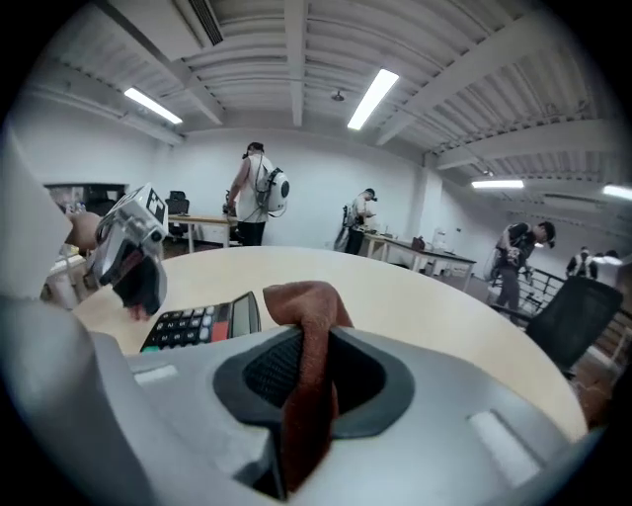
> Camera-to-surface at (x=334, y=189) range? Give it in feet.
10.0 feet
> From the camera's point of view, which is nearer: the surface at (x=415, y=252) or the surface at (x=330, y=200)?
the surface at (x=415, y=252)
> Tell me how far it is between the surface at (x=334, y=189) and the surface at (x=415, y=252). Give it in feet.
7.2 feet
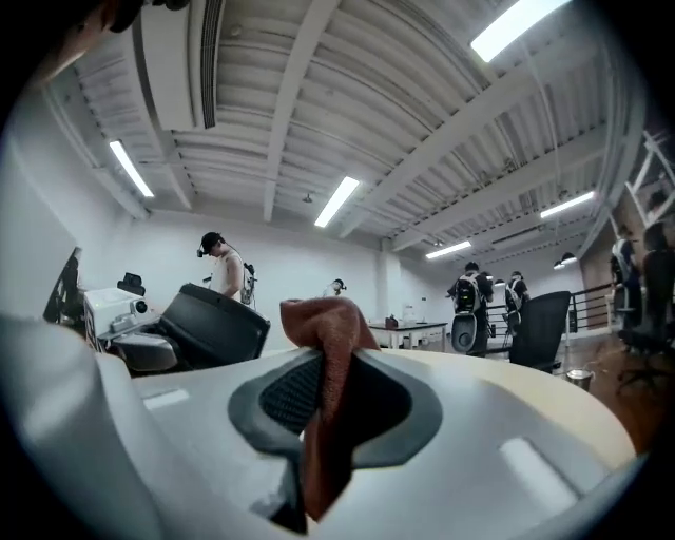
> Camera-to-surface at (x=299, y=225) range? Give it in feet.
11.9 feet
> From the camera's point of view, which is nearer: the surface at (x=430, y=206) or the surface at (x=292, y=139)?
the surface at (x=292, y=139)
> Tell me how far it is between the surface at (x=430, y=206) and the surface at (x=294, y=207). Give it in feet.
9.6 feet
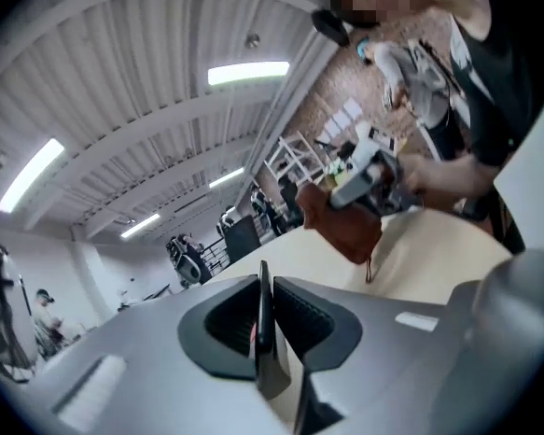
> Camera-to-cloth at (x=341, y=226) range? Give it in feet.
0.7 feet
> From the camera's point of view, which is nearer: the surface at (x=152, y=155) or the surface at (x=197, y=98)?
the surface at (x=197, y=98)
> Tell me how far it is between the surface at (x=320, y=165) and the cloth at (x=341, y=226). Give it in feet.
10.2 feet
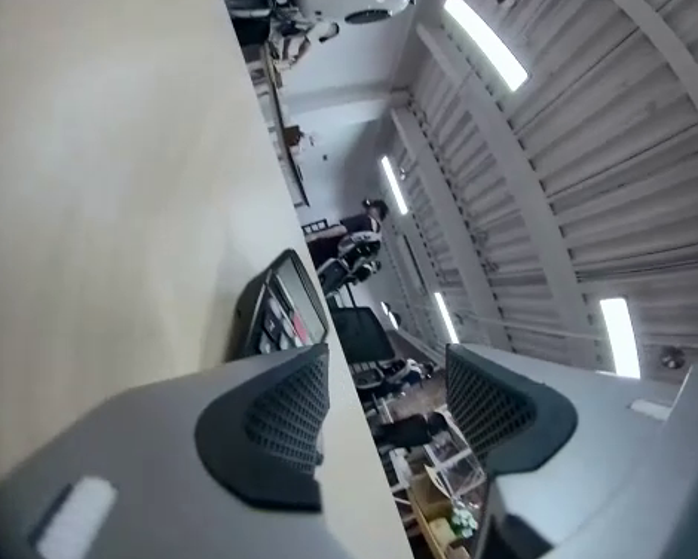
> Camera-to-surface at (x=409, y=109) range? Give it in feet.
11.1 feet
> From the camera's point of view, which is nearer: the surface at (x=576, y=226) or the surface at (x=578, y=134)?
the surface at (x=578, y=134)
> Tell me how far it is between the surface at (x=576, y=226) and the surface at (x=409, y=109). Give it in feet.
11.7 feet
